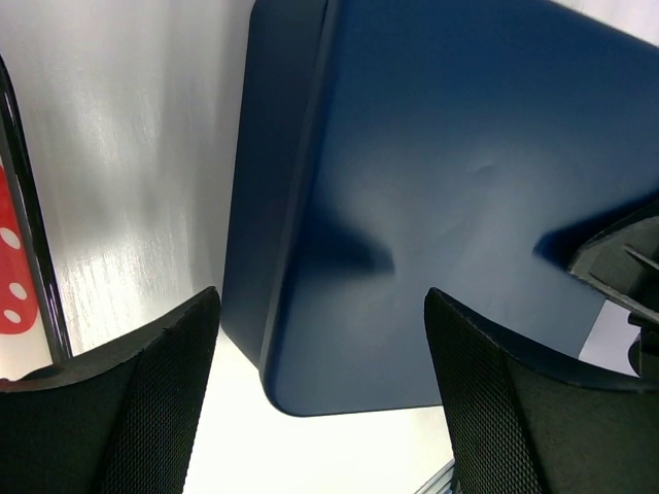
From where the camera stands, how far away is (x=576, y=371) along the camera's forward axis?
0.245 feet

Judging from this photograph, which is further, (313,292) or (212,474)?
(212,474)

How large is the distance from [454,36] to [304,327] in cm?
11.1

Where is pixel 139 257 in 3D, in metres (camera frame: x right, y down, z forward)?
(-0.084, 0.004, 0.177)

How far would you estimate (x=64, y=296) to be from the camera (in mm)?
162

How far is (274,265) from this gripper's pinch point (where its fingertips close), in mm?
23

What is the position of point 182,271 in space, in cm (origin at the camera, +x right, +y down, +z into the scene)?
(-7.0, 1.0, 19.2)

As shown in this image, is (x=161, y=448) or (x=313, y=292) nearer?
(x=161, y=448)

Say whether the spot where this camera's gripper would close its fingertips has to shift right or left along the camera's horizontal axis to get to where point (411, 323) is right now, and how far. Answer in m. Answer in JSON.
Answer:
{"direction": "right", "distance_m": 0.038}

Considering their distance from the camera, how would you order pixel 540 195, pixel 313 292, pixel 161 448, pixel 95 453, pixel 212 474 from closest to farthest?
1. pixel 95 453
2. pixel 161 448
3. pixel 313 292
4. pixel 540 195
5. pixel 212 474

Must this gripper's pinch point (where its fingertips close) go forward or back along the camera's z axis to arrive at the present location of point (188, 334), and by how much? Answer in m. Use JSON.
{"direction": "back", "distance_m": 0.037}

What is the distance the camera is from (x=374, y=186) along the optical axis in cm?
13.8

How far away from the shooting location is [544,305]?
0.201m

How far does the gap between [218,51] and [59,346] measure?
13.7cm

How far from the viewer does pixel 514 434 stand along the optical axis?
7.9 centimetres

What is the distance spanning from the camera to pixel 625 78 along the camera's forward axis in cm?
16.1

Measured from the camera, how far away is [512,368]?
0.079 m

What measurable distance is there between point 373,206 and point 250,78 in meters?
0.081

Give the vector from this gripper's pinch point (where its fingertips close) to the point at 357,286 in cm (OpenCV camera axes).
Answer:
(1.4, -0.4, 0.3)

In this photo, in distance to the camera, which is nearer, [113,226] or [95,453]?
[95,453]

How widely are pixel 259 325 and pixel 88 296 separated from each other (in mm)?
73

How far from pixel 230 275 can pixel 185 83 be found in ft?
0.292

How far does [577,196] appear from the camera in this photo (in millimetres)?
177

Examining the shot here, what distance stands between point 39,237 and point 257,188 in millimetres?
81

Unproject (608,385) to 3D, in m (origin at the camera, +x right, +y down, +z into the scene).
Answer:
(0.042, 0.021, 0.061)

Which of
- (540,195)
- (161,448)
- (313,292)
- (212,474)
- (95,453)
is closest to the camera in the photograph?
(95,453)

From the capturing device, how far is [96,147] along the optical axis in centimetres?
15.2
